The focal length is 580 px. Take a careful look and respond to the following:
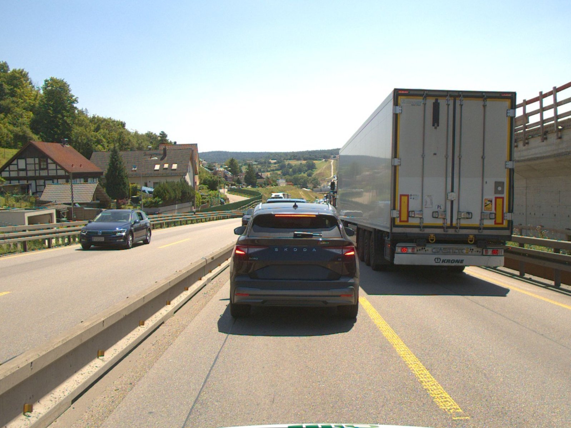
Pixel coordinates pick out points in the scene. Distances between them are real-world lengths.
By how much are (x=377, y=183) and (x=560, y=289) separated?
15.8 ft

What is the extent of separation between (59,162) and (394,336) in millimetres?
76458

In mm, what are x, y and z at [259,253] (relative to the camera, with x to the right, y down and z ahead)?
(-323, 472, 7239)

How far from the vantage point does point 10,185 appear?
77.1 metres

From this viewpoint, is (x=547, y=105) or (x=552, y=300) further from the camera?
(x=547, y=105)

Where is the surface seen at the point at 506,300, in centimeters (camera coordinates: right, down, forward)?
(393, 147, 1013)

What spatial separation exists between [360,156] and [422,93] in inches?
255

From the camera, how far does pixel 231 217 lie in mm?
71691

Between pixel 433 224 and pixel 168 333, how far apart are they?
6412 millimetres

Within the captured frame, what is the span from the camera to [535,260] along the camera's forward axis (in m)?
12.9

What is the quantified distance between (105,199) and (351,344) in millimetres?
71450

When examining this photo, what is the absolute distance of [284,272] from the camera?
7242 millimetres

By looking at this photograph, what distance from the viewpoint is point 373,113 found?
1486 cm

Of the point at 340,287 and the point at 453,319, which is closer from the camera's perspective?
the point at 340,287

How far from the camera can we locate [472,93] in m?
11.6

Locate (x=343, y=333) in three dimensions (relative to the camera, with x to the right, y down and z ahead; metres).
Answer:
(0.72, 1.43, 7.21)

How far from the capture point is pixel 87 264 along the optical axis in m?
16.5

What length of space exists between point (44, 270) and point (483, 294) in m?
10.8

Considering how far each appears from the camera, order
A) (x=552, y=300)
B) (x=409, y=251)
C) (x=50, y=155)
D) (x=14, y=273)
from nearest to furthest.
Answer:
(x=552, y=300) < (x=409, y=251) < (x=14, y=273) < (x=50, y=155)

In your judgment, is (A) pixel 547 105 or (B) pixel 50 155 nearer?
(A) pixel 547 105

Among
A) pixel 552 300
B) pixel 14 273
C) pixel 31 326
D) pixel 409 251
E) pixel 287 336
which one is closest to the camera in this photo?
pixel 287 336

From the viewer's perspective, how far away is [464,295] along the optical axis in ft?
34.3

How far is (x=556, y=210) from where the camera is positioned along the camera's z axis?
72.4 ft
